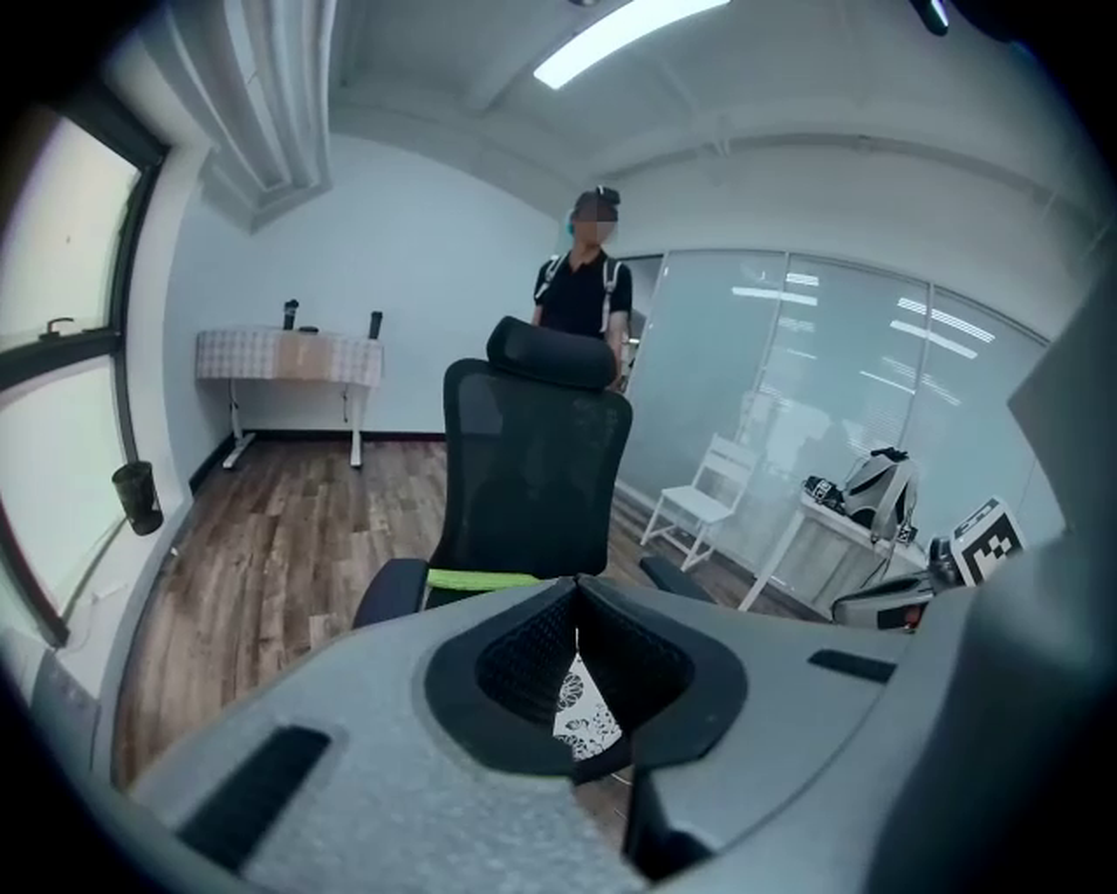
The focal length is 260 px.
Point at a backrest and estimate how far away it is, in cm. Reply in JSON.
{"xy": [533, 451], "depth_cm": 65.5}
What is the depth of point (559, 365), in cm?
67.8
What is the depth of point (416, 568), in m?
0.39
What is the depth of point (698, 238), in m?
1.87
